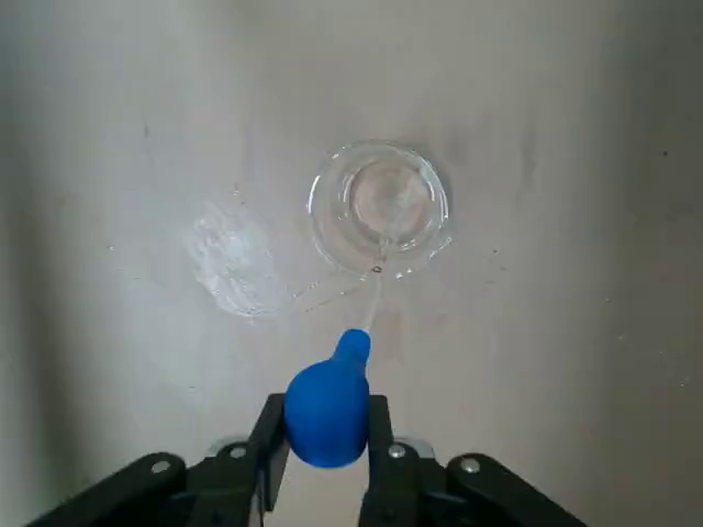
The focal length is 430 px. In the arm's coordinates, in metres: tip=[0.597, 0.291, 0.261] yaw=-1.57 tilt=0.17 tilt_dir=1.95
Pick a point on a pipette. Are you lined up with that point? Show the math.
Pipette: at (327, 415)
Where the gripper would land: (329, 414)
Gap right in the image ≈ 0.005 m
Gap up in the image ≈ 0.012 m
Image right, in the arm's axes = (cos(yaw), sin(yaw)) = (cos(-1.57), sin(-1.57)) = (0.001, -1.000)
Image up, in the arm's axes = (-sin(yaw), cos(yaw)) = (1.000, 0.001)
Move = gap right × image right + gap up × image up = 0.005 × (0.001, -1.000) + 0.012 × (1.000, 0.001) = (0.012, -0.005) m
Goal = tip + move = (0.597, 0.291) + (0.012, -0.005) = (0.609, 0.286) m
Length of the move = √(0.012² + (-0.005)²) = 0.013 m
Lined up (within 0.02 m)? 0.013 < 0.02, so yes
